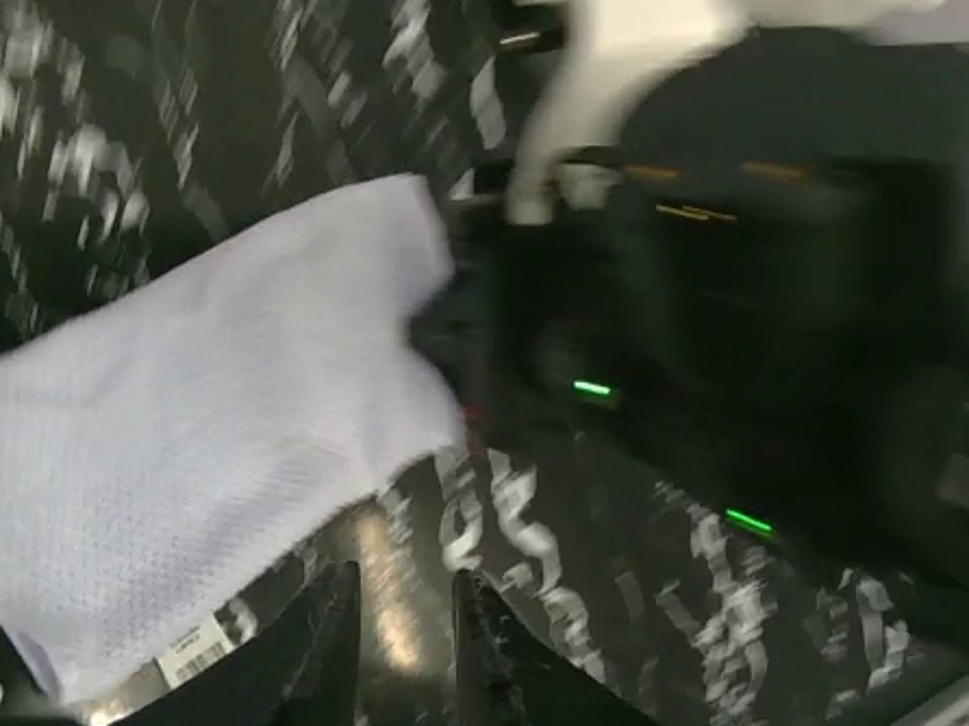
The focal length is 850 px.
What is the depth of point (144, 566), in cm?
32.5
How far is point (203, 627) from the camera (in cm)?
35.6
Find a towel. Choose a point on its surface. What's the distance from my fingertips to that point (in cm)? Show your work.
Where the fingertips would meet: pixel (405, 590), depth ≈ 14.9 cm
Towel: pixel (120, 470), depth ≈ 32.3 cm
Forward = object depth − fingertip depth = 32.3 − 14.9 = 17.4 cm
Right of the fingertips ≈ -11.1 cm
Down from the fingertips ≈ -2.3 cm
Distance = √(forward² + right² + down²) = √(17.4² + (-11.1)² + (-2.3)²) = 20.8 cm
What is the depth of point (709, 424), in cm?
20.2
